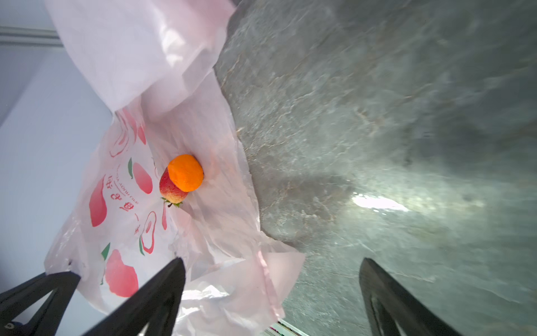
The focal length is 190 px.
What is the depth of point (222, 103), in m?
0.23
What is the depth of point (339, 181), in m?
0.17
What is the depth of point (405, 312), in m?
0.06
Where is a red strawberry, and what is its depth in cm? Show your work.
Location: (169, 191)
Edge pixels: (161, 177), (181, 201)
Apparent size = √((181 - 161)² + (201 - 177)²) = 31 px
Physical size ≈ 5.0 cm
Distance = focal length · physical size / apparent size = 190 · 5.0 / 31 = 30.6 cm
